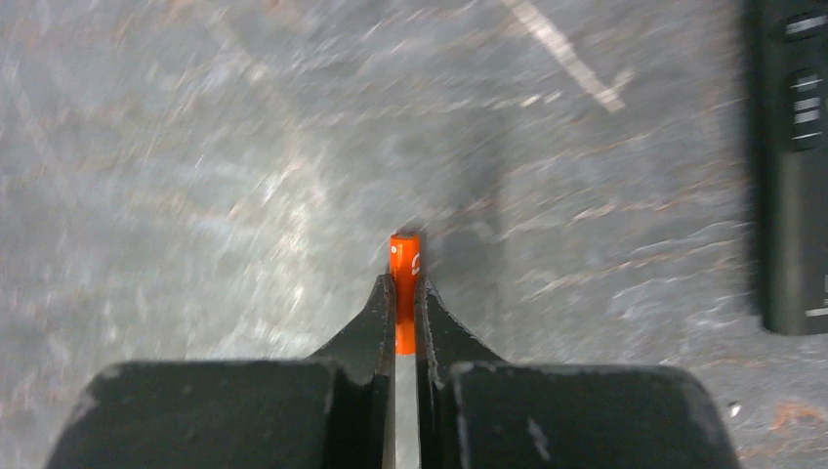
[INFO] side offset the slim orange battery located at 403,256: 0.1 cm left
